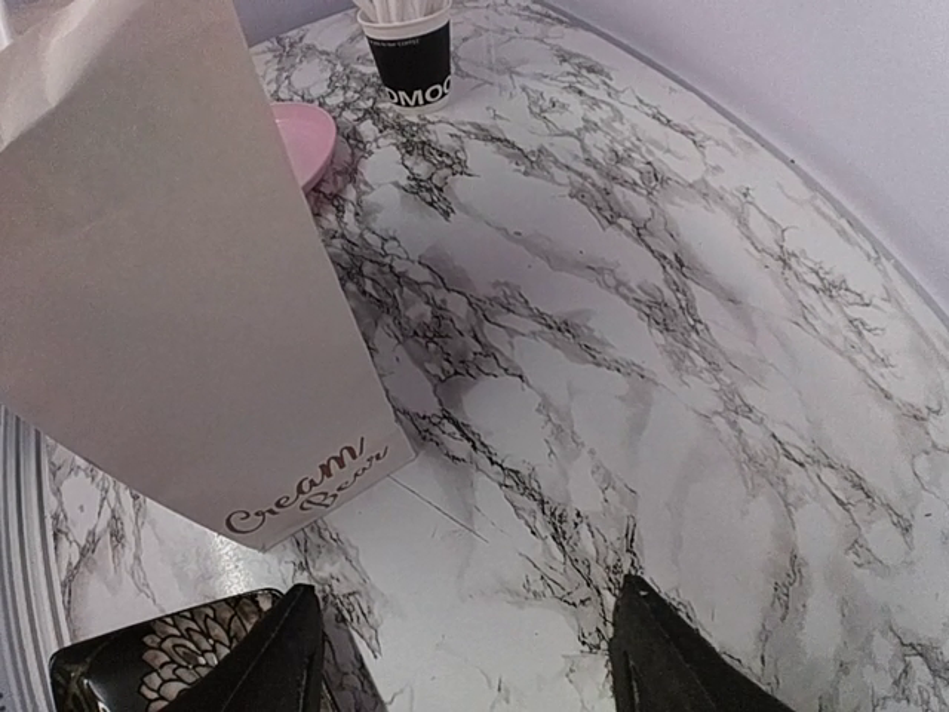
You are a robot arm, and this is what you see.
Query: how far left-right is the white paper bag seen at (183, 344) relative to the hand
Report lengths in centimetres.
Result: left by 8.3 cm
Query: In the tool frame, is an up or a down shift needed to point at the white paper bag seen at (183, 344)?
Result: up
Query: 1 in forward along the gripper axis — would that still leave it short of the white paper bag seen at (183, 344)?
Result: yep
